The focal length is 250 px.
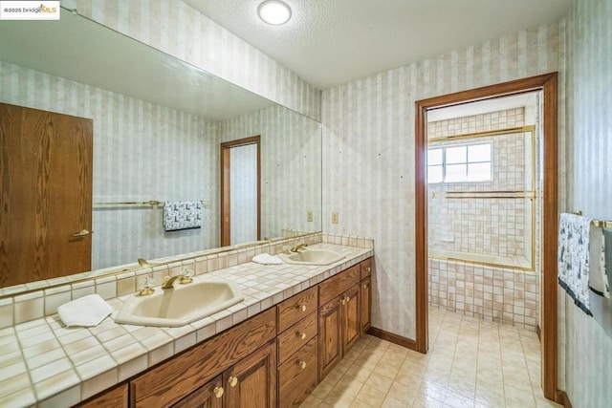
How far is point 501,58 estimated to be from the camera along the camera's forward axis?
173 cm

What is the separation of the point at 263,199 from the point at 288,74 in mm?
1131

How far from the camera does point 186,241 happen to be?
1557 millimetres

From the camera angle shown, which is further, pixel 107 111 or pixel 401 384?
pixel 401 384

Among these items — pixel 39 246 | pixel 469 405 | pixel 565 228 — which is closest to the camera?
pixel 39 246

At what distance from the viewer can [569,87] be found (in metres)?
1.49

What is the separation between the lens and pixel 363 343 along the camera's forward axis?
2.19m

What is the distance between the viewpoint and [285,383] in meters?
1.33

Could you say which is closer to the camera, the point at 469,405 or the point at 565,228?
the point at 565,228

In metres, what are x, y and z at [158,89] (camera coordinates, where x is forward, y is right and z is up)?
(1.42, -0.85, 0.66)

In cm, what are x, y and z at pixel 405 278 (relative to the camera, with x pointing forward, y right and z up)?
(213, 86, -64)

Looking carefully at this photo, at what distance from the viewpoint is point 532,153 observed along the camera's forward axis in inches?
115

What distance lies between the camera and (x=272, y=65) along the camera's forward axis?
2.02m

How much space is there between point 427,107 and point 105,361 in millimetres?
2400

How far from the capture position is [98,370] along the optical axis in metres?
0.67

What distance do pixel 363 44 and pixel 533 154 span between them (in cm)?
251

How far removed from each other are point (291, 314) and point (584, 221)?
56.0 inches

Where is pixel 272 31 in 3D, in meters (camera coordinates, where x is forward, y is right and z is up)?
(1.67, -0.23, 1.17)

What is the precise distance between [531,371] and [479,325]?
2.19ft

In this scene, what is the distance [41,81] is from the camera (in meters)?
1.00

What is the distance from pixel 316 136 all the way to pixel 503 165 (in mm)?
2798

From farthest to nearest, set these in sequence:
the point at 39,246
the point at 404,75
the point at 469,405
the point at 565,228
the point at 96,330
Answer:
the point at 404,75, the point at 469,405, the point at 565,228, the point at 39,246, the point at 96,330

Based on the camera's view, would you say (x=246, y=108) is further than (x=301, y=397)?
Yes
